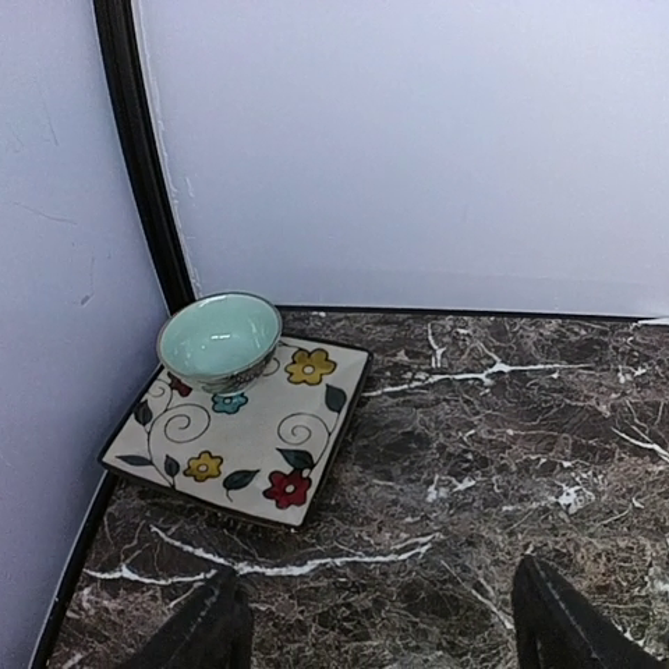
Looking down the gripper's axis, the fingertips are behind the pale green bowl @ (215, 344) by 0.348m.
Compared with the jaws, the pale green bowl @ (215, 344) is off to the left.
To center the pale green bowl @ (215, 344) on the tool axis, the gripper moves 0.159m left and 0.105m down.
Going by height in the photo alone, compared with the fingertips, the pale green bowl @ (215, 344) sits higher.
